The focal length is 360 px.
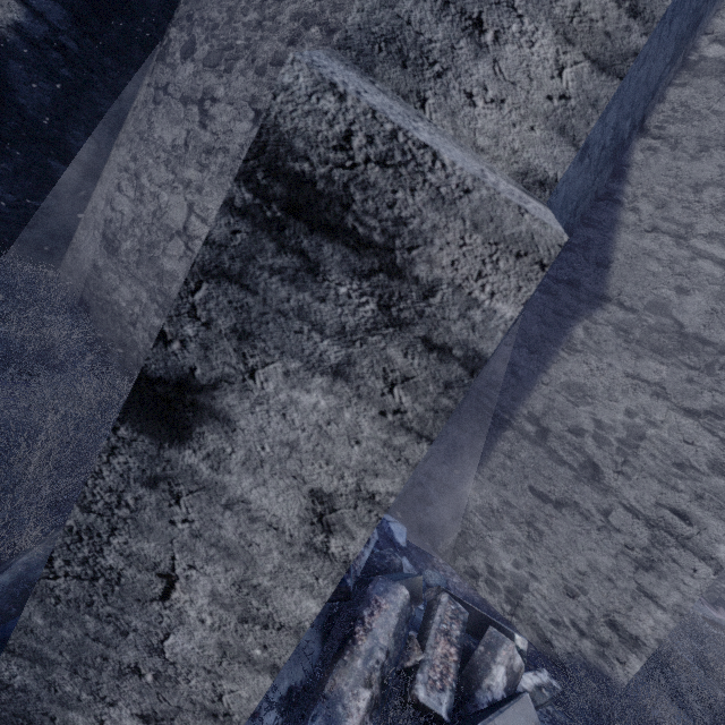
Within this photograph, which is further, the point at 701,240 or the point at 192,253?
the point at 701,240

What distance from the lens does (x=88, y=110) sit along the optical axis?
154 inches

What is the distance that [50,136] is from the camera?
3812 mm

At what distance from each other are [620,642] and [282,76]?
464 cm

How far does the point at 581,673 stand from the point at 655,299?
3358 millimetres

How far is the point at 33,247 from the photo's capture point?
417 cm

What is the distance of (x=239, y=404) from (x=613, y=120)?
393 centimetres

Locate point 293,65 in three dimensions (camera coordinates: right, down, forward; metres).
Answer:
(-0.12, -0.52, 0.64)

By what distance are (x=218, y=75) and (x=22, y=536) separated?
3.85 meters

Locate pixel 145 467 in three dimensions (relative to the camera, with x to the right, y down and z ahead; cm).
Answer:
(-47, 23, 79)

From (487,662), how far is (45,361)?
162 inches

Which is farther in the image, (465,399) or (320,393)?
(465,399)

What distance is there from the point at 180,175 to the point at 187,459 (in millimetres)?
3535

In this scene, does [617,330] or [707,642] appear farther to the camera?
[707,642]

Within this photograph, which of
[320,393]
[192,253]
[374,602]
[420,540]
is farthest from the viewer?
[420,540]

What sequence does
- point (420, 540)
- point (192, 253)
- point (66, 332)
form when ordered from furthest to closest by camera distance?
point (420, 540) → point (66, 332) → point (192, 253)

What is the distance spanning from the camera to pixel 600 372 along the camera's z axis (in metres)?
3.59

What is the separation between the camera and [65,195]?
13.6 feet

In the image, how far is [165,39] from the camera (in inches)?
157

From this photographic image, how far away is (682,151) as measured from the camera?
11.6 feet

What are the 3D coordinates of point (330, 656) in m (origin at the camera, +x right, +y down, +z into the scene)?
(-0.17, 1.56, 1.92)

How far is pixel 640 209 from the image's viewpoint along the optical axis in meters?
3.62

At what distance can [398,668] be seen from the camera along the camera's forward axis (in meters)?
1.89
